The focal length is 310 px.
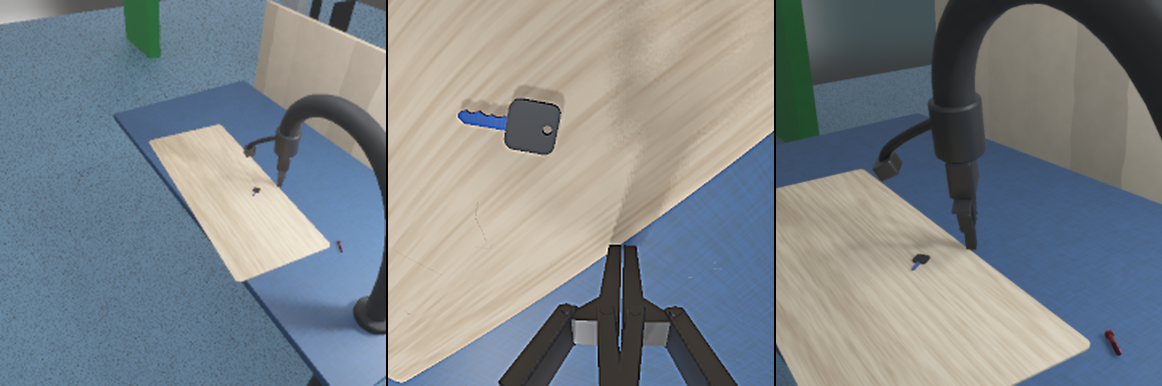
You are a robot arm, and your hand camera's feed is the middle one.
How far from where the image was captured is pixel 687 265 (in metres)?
0.171

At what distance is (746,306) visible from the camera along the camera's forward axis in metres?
0.195

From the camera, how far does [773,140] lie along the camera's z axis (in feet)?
0.443

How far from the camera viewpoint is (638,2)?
104 millimetres

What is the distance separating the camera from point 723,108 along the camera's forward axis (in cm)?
12.5

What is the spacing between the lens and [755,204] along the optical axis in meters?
0.153

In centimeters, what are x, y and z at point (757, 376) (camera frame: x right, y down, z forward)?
(18.3, 20.3, 26.1)

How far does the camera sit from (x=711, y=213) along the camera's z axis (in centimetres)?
15.4

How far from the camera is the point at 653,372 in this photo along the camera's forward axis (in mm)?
229

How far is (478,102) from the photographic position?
0.122m
